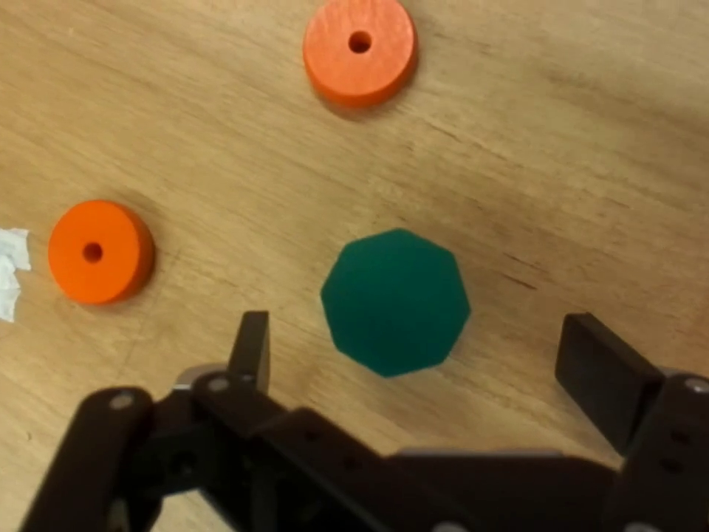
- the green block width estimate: 1.4 inches.
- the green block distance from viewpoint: 5.5 inches.
